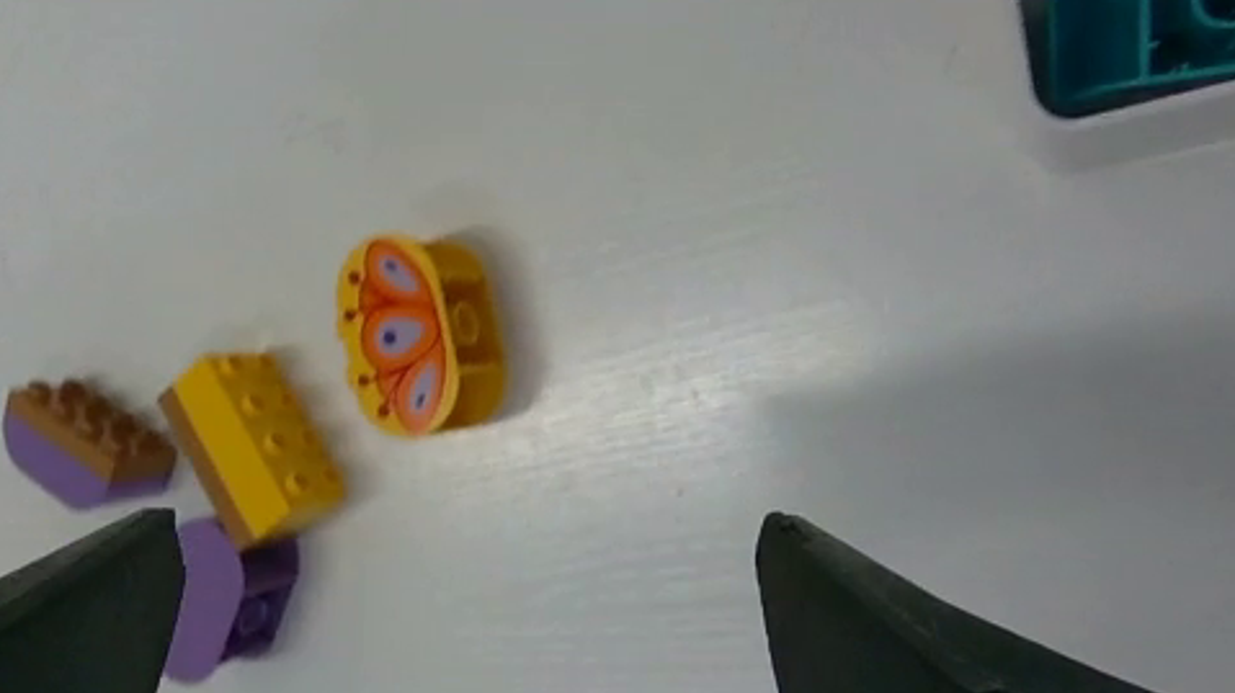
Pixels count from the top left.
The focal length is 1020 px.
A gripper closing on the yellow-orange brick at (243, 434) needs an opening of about 41 mm.
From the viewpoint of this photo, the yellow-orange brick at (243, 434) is 339 mm away.
